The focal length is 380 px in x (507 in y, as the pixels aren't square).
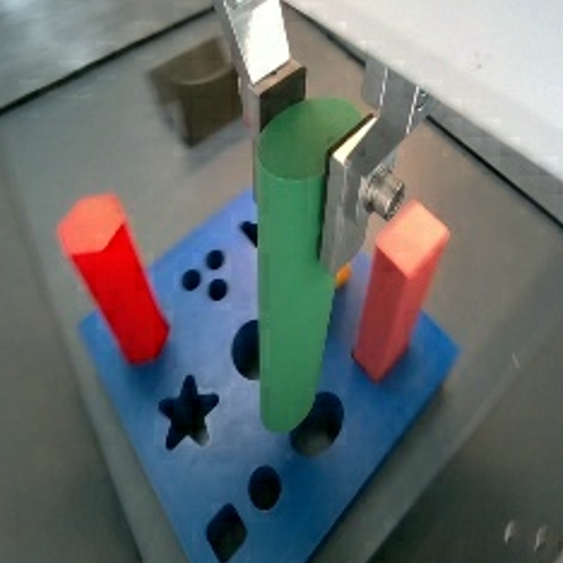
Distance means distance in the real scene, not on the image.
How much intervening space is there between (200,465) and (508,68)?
257 millimetres

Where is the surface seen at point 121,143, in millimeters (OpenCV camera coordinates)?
(-218, -141, 514)

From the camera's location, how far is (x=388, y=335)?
0.825ft

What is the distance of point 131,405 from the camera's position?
288mm

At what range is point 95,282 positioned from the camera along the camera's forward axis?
240 millimetres

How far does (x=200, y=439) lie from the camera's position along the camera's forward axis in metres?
0.312

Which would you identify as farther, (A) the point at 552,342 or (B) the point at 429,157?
(B) the point at 429,157

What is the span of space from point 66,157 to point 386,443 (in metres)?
0.482

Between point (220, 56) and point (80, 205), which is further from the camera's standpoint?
point (220, 56)

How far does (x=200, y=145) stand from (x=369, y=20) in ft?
1.496

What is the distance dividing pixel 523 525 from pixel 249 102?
0.314 metres

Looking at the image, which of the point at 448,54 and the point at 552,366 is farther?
the point at 552,366

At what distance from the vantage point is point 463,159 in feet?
1.578

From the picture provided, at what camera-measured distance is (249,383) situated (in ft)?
0.965

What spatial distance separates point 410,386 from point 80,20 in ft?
2.039

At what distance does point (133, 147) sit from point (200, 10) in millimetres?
275

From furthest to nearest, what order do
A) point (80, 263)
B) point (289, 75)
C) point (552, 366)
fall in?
point (552, 366) > point (80, 263) > point (289, 75)

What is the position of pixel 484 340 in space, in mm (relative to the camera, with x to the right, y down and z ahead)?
(197, 43, 362)

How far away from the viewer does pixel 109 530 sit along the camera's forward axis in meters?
0.278

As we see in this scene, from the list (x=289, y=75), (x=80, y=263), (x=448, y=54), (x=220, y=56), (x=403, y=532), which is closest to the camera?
(x=448, y=54)

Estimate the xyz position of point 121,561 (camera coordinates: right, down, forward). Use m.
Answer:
(-0.117, 0.154, 0.269)

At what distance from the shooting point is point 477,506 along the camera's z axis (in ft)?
0.960

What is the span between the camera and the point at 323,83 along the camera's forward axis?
566 millimetres
